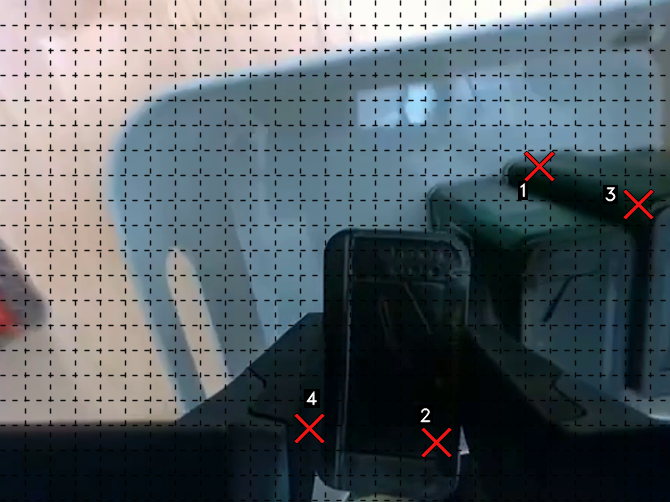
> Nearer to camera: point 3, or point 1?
Point 3
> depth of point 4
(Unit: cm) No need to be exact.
7 cm
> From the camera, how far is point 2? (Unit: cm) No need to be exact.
9 cm
